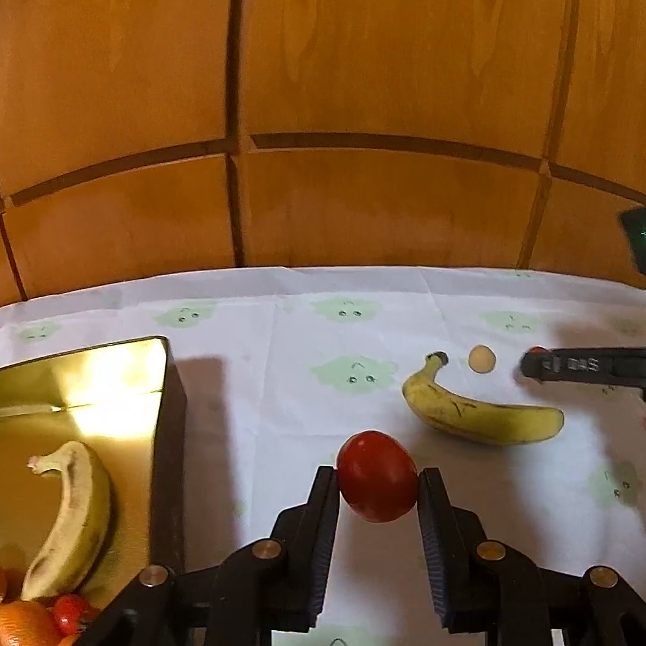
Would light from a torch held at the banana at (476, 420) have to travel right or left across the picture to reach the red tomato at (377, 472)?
left
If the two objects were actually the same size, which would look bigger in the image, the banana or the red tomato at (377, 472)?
the red tomato
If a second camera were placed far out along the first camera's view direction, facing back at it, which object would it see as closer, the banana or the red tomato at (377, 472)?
the banana
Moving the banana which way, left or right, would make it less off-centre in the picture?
left
